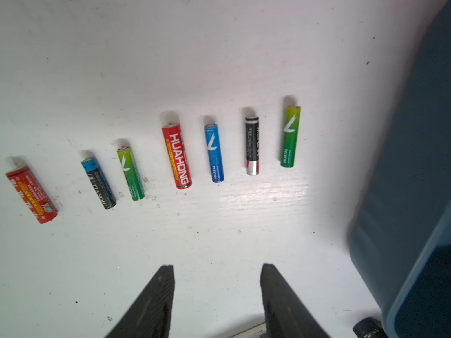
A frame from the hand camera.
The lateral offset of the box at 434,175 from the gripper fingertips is 0.122 metres right.
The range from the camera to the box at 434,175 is 0.108 metres.
